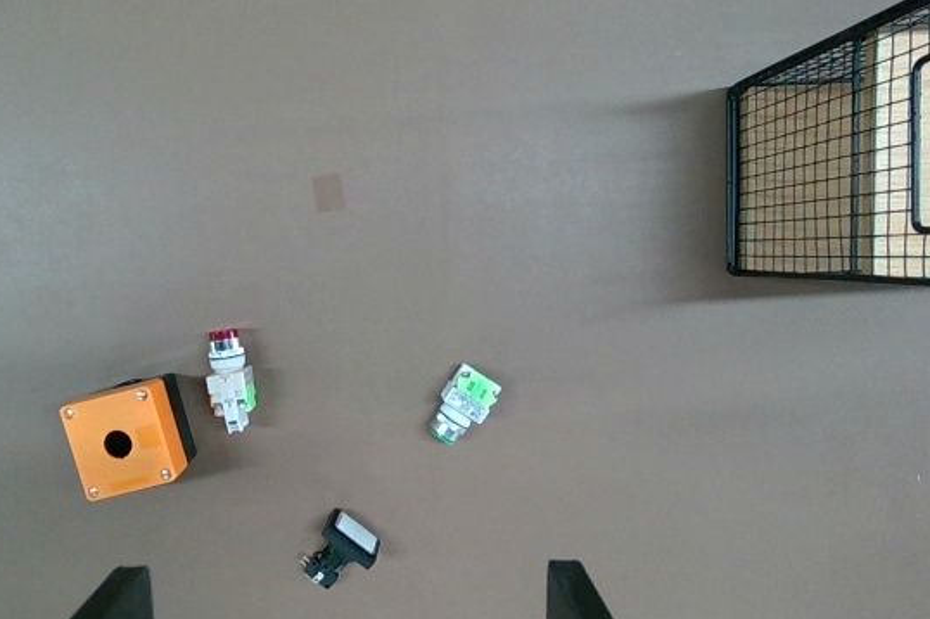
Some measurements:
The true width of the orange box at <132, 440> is 89 millimetres.
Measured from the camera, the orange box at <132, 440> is 511 millimetres away.
